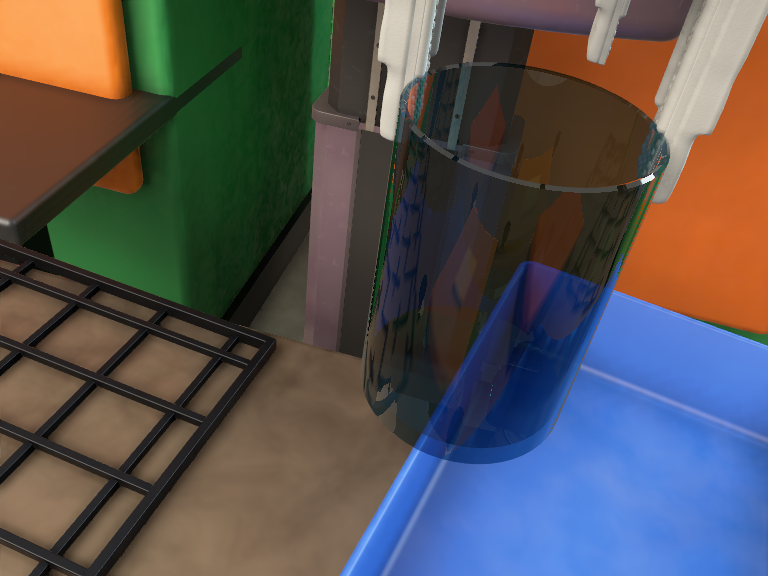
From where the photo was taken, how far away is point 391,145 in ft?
2.725

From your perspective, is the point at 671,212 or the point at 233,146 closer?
the point at 671,212

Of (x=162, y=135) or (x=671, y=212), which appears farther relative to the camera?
(x=162, y=135)

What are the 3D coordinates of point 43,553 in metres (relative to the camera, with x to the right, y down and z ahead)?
(-0.202, 0.158, 0.419)

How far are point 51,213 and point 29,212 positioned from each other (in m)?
0.043

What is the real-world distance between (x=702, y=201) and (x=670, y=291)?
170 millimetres

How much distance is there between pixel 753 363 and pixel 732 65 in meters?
0.374

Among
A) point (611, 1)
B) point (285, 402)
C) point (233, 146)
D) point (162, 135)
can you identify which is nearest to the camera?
point (611, 1)

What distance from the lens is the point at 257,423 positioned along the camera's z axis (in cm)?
52.3

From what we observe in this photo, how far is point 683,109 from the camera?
9.02 inches

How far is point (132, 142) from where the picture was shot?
3.582 feet

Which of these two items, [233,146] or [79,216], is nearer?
[79,216]

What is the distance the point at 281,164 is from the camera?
182.3cm

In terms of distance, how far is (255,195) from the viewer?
1.691 m

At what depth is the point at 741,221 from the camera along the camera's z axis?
104.3 cm

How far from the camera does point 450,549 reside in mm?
455

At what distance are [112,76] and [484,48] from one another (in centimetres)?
66.3

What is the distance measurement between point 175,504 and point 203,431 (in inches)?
2.12

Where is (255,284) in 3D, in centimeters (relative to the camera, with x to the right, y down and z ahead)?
(-32.7, -0.9, 179.7)

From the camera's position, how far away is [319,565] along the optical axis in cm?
44.4

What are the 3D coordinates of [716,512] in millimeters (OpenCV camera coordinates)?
(236, 159, 501)

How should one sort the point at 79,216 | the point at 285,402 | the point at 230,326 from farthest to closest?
the point at 79,216 > the point at 230,326 > the point at 285,402

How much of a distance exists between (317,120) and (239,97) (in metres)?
0.680
